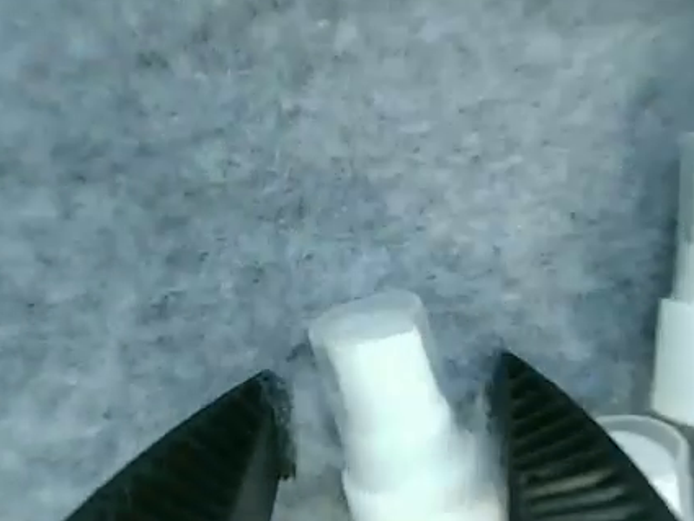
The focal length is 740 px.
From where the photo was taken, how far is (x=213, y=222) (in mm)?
116

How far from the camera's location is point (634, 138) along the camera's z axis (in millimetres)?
115

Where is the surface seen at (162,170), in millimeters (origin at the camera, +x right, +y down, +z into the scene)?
(-29, -14, 114)

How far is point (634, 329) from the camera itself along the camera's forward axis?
0.397 feet

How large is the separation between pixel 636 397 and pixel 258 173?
72 mm

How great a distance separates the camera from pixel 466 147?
0.376ft

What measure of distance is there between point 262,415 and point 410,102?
5.4cm

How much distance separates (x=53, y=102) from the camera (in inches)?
4.39

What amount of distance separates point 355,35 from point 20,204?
5.8 cm

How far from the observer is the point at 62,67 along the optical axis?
11.1 cm

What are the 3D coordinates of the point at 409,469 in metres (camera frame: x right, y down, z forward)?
(0.009, 0.031, 0.110)

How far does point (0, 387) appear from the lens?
120 mm

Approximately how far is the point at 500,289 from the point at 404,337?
21 millimetres

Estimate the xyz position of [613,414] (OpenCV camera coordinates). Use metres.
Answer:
(0.044, 0.025, 0.124)

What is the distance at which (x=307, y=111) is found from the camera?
0.370 ft

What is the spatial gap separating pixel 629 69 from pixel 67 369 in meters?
0.100

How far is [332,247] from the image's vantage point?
4.61 inches

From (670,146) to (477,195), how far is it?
30 mm
